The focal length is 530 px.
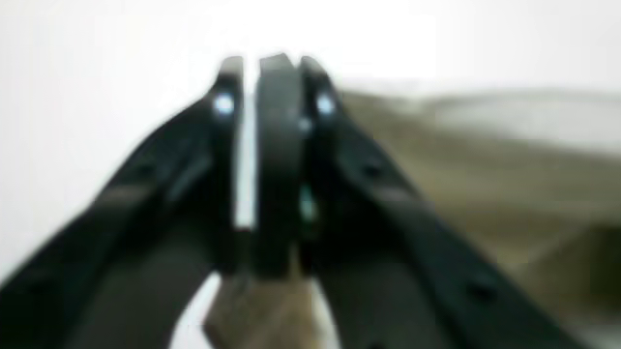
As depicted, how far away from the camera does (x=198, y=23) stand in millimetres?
269

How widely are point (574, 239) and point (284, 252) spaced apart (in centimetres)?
15.4

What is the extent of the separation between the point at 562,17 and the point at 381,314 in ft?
0.789

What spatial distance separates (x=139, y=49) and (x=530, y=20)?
0.199 metres

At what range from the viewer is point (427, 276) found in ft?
0.218

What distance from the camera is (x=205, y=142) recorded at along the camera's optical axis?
0.093 metres

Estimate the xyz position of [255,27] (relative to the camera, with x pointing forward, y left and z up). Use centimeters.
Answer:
(26.7, 2.9, 7.7)

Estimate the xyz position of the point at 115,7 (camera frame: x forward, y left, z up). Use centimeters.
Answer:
(27.5, 10.8, 9.3)

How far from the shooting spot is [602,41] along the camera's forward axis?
0.261 meters

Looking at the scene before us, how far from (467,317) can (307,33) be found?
22.3cm

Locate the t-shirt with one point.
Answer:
(598,155)

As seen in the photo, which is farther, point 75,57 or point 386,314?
point 75,57

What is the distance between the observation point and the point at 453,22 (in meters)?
0.267

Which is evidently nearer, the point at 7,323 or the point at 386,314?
the point at 7,323

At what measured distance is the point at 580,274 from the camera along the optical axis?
8.32 inches

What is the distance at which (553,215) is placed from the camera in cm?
21.6

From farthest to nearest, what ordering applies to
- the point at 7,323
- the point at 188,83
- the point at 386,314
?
the point at 188,83, the point at 386,314, the point at 7,323

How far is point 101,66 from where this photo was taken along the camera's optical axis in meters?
0.259
